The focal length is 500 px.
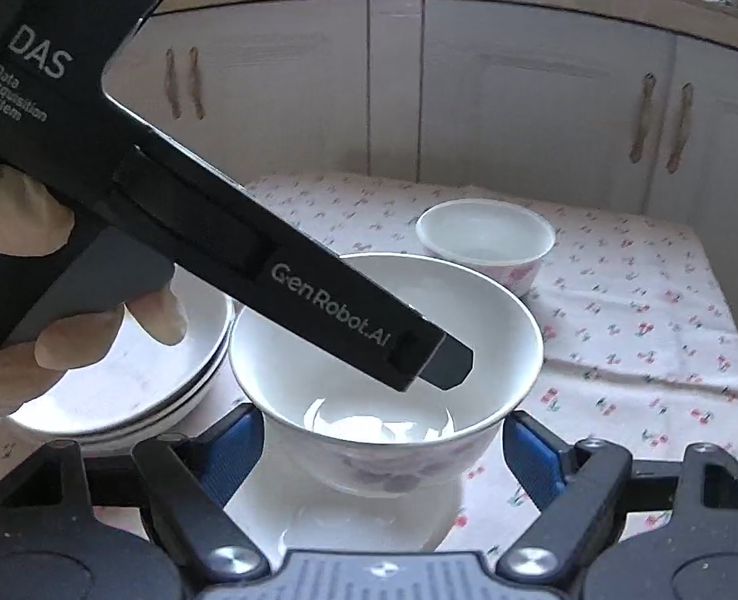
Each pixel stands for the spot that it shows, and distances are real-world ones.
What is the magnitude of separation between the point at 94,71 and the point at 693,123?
2.584 feet

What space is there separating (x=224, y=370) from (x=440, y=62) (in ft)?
1.939

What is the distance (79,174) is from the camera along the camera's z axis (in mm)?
93

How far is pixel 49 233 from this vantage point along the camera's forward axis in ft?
0.329

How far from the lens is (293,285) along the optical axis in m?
0.106

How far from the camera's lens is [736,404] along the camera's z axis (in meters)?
0.289

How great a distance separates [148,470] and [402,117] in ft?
2.561

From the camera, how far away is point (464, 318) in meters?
0.191

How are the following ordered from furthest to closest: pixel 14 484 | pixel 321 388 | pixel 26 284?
pixel 321 388, pixel 26 284, pixel 14 484

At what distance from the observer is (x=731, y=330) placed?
1.181 ft

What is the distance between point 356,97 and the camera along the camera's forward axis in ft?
2.587

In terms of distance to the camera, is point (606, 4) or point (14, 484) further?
point (606, 4)

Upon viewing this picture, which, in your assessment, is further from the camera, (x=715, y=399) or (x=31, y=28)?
(x=715, y=399)

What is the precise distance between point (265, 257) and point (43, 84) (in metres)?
0.062

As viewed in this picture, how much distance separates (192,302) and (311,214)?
0.213 m

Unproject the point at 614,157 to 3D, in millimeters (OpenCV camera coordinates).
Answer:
(380, -221, 700)

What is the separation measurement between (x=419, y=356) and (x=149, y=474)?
0.072 metres

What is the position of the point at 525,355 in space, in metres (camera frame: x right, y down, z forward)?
(0.050, 0.018, 0.156)

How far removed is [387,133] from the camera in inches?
31.78

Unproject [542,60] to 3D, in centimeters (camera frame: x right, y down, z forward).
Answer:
(25.5, -35.3, 65.9)

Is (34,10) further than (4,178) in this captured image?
No

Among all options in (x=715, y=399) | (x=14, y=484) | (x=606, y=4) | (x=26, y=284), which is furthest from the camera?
(x=606, y=4)

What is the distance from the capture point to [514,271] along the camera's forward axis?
36.2 cm
